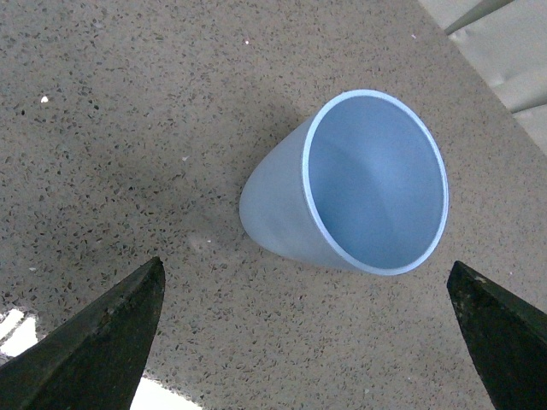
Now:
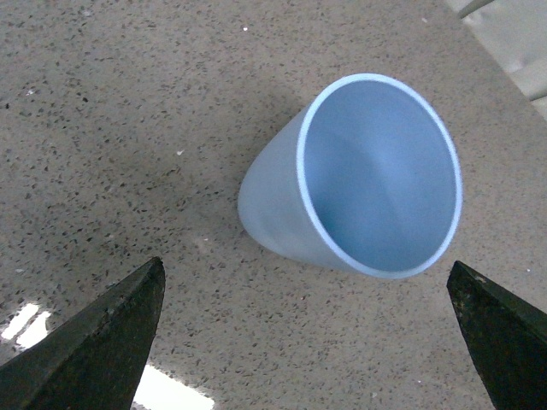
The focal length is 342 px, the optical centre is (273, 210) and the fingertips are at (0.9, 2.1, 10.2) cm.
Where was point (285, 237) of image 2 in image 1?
[288, 237]
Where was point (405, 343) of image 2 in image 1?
[396, 342]
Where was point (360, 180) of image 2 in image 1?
[356, 186]
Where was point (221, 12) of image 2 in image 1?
[224, 26]
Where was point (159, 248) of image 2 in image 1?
[165, 249]
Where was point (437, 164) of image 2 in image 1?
[426, 172]
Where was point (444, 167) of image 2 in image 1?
[433, 175]
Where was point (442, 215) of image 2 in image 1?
[430, 219]
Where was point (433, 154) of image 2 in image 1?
[423, 162]
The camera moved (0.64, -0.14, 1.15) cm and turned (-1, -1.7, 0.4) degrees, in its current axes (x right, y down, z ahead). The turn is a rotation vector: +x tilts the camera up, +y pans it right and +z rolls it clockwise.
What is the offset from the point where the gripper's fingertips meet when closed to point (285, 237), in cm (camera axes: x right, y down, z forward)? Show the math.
Same point in image 1: (288, 237)
Lens distortion: small
Corrected for the turn = (288, 237) rotated by (1, 1.7, -0.4) degrees = (298, 231)
Parallax in x = 298 − 285 = 13 px
Pixels from centre = 298 − 273 = 25 px
Depth = (focal length × move right − pixels from centre × move ahead) / parallax = (342 × 0.64 − 25 × 1.15) / 13 = (218.88 − 28.75) / 13 = 190.13 / 13 = 14.6 cm
Right of the camera = (x − centre x) × depth / focal length = (285 − 273) × 14.6 / 342 = 0.5 cm
Down from the camera = (y − centre y) × depth / focal length = (237 − 210) × 14.6 / 342 = 1.2 cm
Offset = (right, down, depth) − fingertips = (0.5, 1.2, 14.6) − (0.9, 2.1, 10.2) = (-0.4, -0.9, 4.4) cm
Would the fingertips close on that exact spot? no
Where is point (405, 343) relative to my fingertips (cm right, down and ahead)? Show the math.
Same point in image 1: (396, 342)
Lens distortion: small
Corrected for the turn = (396, 342) rotated by (1, 1.7, -0.4) degrees = (408, 336)
Parallax in y = 336 − 343 = -7 px, too small to triangulate
Estimated depth ≈ 25.5 cm
Right of the camera ≈ 9.9 cm
Down from the camera ≈ 10.1 cm
Offset = (right, down, depth) − fingertips = (9.9, 10.1, 25.5) − (0.9, 2.1, 10.2) = (9.0, 8.0, 15.3) cm
Would the fingertips close on that exact spot? no
